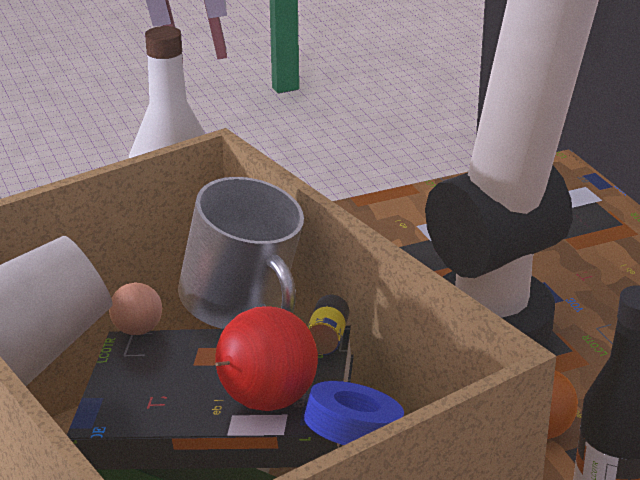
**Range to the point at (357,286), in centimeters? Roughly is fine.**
About 99 cm.

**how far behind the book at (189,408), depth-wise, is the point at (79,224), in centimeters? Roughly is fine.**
About 15 cm.

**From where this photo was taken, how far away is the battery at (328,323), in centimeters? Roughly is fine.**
About 93 cm.

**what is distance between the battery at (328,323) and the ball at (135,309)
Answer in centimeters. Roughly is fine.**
About 15 cm.

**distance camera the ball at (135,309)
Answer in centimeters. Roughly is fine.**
About 97 cm.

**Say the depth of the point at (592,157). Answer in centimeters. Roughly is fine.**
About 218 cm.

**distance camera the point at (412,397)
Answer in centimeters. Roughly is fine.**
About 98 cm.

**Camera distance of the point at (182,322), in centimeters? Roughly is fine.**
About 117 cm.

